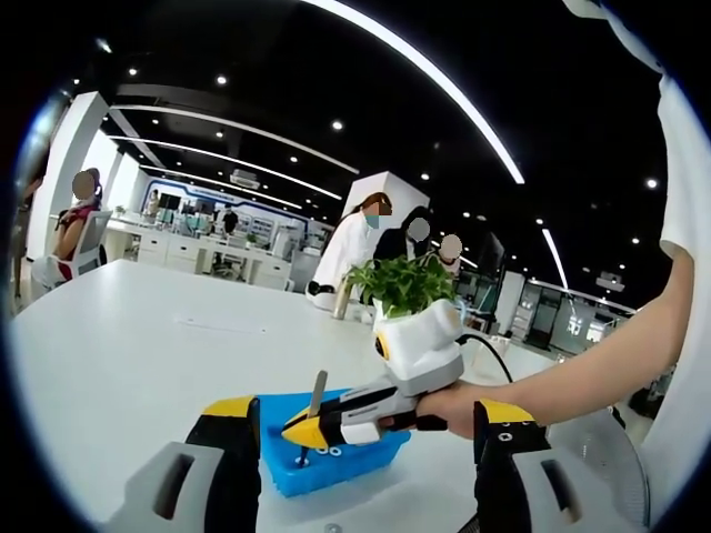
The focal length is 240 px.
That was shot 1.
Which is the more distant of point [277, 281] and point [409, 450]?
point [277, 281]
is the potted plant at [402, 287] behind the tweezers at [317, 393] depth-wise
Yes
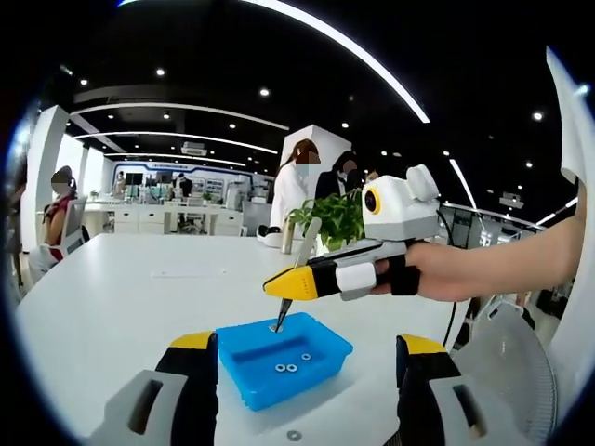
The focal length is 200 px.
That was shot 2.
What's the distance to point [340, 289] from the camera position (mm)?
Approximately 161 mm.
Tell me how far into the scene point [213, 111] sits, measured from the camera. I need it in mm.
About 2715 mm from the camera.
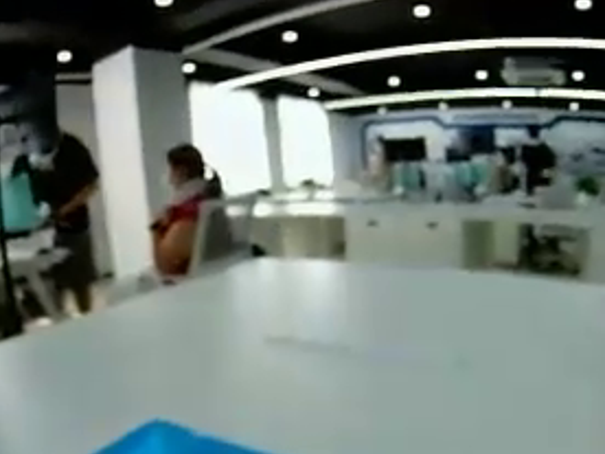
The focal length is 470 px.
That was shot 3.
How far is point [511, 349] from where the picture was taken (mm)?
Point [511, 349] sits about 582 mm away.
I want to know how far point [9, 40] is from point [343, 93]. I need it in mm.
Roughly 3856 mm.
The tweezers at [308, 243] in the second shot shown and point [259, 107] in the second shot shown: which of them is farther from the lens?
Farther: point [259, 107] in the second shot shown
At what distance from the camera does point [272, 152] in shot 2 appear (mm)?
4961 mm.
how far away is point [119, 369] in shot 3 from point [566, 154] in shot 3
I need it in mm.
Just about 5618 mm.
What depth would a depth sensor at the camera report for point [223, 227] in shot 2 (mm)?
I'd estimate 2561 mm.
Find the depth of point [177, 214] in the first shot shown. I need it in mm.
3431 mm, roughly.
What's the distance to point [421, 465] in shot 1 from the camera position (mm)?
It's about 244 mm away.
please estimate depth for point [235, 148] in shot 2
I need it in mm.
The camera is 4608 mm from point [235, 148] in shot 2.
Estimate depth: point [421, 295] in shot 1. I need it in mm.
About 756 mm.
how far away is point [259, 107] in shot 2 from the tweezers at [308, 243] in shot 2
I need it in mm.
It comes to 3511 mm.
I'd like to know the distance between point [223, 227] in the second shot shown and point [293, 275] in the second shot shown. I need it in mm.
approx 2681 mm
